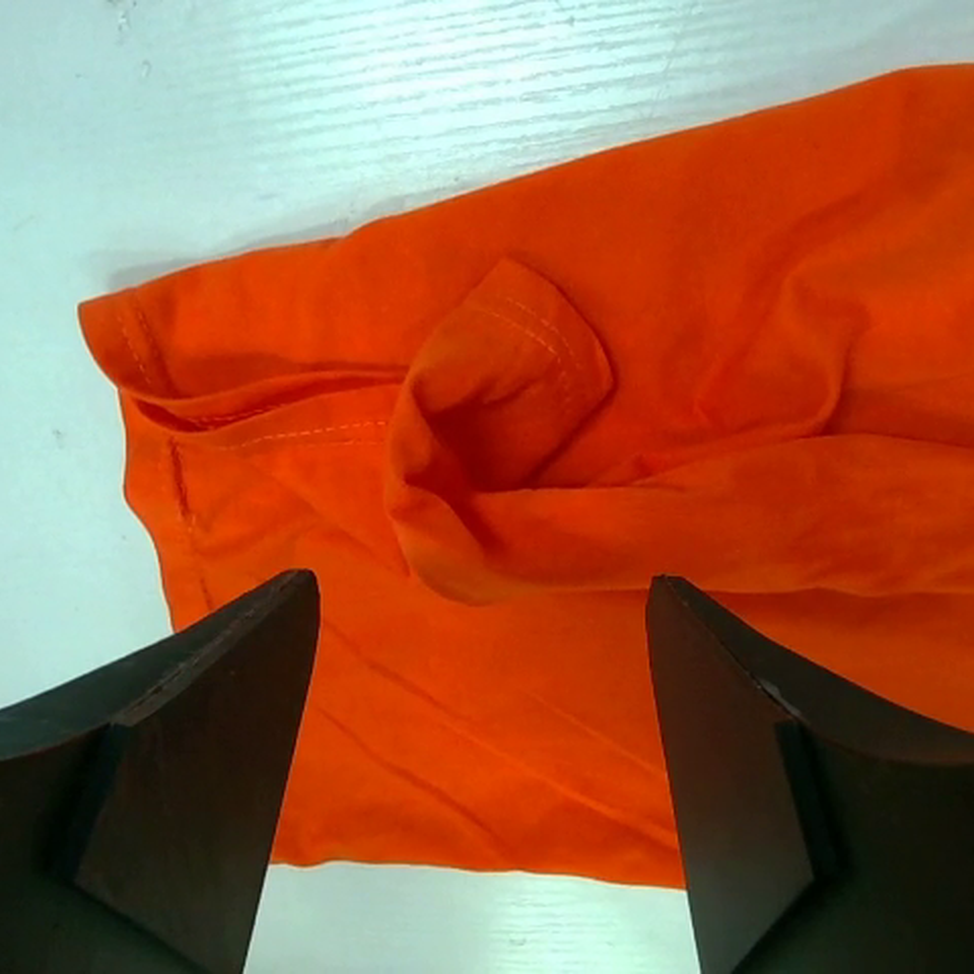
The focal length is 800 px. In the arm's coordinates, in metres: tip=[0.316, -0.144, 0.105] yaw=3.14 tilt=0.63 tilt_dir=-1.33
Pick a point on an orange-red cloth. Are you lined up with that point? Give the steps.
Orange-red cloth: at (820, 356)
Spot straight below the gripper: (518, 518)
Offset right in the image ~ 0.071 m
Offset up in the image ~ 0.038 m
Image right, in the arm's axes = (cos(yaw), sin(yaw)) = (cos(3.14), sin(3.14)) = (-1.000, 0.002)
Image up, in the arm's axes = (-sin(yaw), cos(yaw)) = (-0.002, -1.000)
Move = offset right * image right + offset up * image up = 0.071 * (-1.000, 0.002) + 0.038 * (-0.002, -1.000) = (-0.071, -0.038) m
Target = tip + move = (0.316, -0.144) + (-0.071, -0.038) = (0.245, -0.182) m
Length of the move = sqrt((-0.071)**2 + (-0.038)**2) = 0.081 m
Lined up (within 0.02 m)? 0.081 >= 0.02, so no
